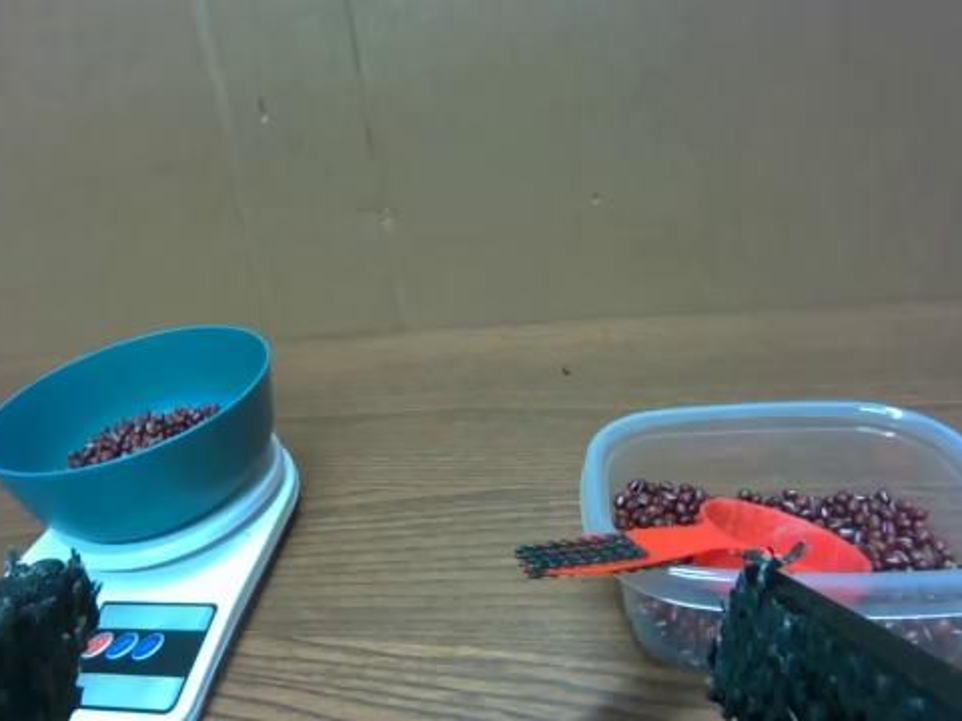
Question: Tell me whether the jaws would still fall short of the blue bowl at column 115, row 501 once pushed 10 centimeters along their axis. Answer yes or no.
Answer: Yes

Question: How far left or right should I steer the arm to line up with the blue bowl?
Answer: The lateral shift required before the jaws line up with the blue bowl is 15.0 centimeters to the left.

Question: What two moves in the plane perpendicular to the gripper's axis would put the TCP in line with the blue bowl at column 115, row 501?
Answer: To line the gripper up with the blue bowl at column 115, row 501 in its own frame, it should move 15.0 centimeters to the left and 12.7 centimeters down.

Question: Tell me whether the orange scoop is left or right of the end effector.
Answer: To bring the tool in line with the orange scoop, nudge it right.

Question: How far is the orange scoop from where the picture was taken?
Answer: The depth at the orange scoop is 27.8 centimeters.

